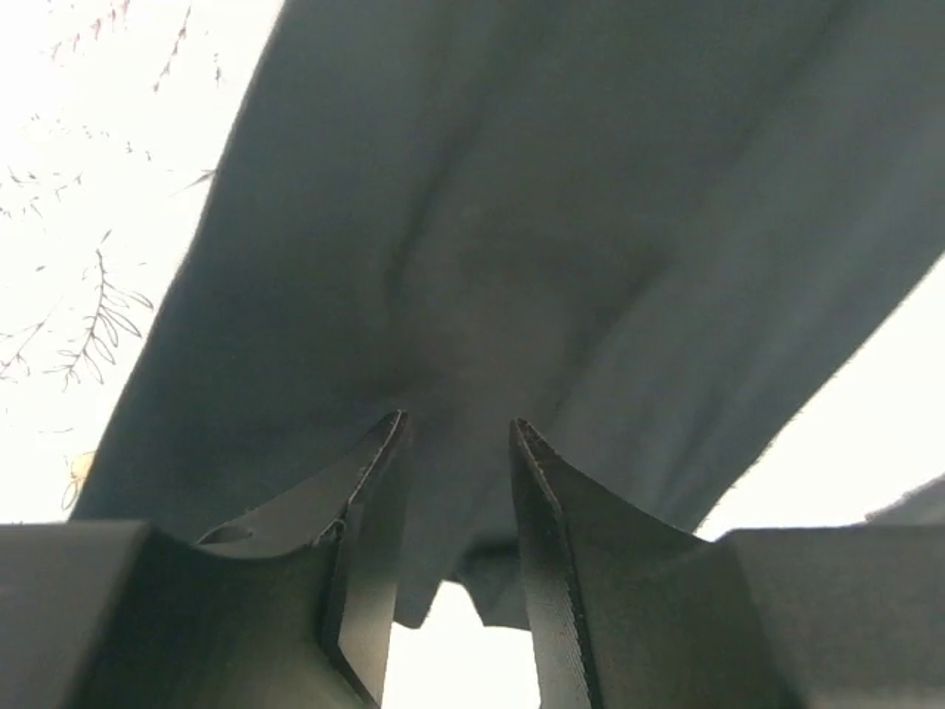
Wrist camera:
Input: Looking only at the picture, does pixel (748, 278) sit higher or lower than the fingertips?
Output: higher
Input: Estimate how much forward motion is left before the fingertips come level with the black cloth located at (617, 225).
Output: 59 millimeters
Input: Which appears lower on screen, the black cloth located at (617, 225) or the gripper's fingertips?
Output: the gripper's fingertips
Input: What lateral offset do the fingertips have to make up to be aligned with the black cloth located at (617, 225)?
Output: 48 millimeters right
